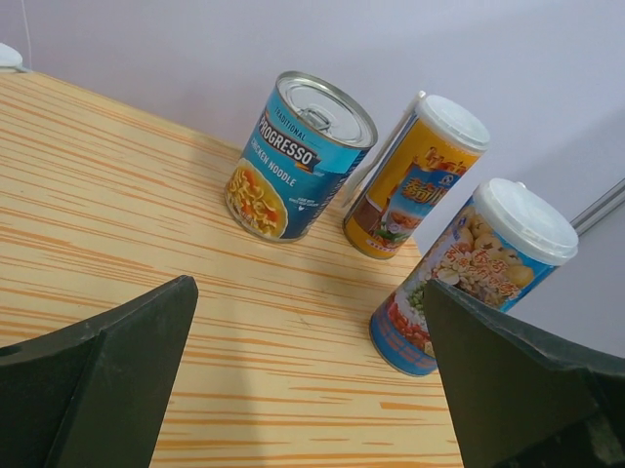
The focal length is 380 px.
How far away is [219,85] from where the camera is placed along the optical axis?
17.05 inches

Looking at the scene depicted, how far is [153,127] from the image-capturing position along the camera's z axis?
0.334 m

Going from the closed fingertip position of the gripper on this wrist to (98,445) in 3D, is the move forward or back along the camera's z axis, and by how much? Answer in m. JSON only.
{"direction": "back", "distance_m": 0.061}

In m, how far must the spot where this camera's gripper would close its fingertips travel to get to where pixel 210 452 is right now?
0.101

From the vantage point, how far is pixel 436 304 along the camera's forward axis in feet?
0.442

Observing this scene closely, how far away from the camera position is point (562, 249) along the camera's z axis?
0.668 ft

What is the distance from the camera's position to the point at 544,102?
56.6 centimetres

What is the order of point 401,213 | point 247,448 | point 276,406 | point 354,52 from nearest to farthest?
point 247,448
point 276,406
point 401,213
point 354,52

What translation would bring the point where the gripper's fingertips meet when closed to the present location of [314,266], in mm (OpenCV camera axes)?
(3, 4, 171)

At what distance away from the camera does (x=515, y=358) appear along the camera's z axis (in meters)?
0.079

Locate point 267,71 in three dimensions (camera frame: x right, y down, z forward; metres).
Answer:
(-0.056, -0.194, 0.435)

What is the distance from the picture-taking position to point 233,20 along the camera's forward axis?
1.278ft

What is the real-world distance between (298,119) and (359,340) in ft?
0.542

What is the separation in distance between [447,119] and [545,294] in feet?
2.401

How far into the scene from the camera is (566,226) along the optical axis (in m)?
0.226

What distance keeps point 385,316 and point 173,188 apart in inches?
7.56

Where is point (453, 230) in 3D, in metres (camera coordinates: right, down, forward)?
(0.084, -0.006, 0.231)

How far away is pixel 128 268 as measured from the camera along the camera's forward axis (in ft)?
0.752

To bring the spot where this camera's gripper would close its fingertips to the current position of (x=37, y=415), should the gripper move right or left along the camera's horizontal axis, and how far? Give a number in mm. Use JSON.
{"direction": "left", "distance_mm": 48}

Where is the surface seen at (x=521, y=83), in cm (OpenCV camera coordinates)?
(29.3, -22.3, 53.2)

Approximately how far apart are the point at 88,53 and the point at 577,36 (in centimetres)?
59.8

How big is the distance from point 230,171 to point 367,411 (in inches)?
9.21

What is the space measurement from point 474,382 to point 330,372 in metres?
0.161

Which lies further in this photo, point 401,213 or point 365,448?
point 401,213

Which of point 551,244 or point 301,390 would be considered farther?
point 301,390

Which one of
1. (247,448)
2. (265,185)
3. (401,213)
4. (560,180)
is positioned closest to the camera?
(247,448)
